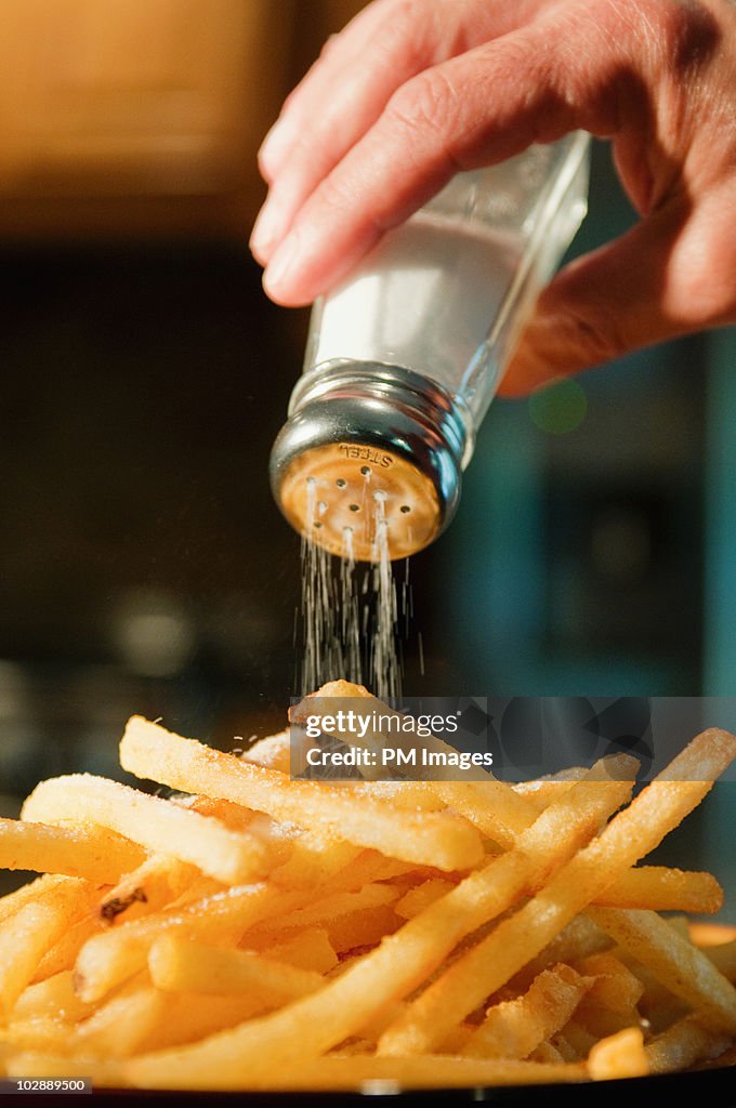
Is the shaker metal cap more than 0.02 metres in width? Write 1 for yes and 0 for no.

1

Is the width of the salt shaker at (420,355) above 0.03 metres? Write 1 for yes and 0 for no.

1

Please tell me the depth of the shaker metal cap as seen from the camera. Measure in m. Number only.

0.320

